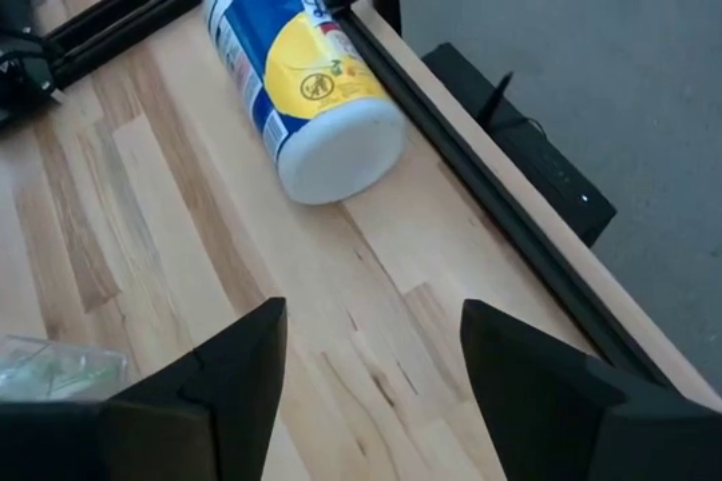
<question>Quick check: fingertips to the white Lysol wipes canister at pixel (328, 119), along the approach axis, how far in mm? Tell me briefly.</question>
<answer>212 mm ahead.</answer>
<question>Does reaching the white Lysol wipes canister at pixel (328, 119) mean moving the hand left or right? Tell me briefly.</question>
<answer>The white Lysol wipes canister at pixel (328, 119)? left.</answer>
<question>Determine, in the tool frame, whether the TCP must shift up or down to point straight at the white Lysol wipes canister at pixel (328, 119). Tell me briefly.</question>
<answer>Shift up.</answer>
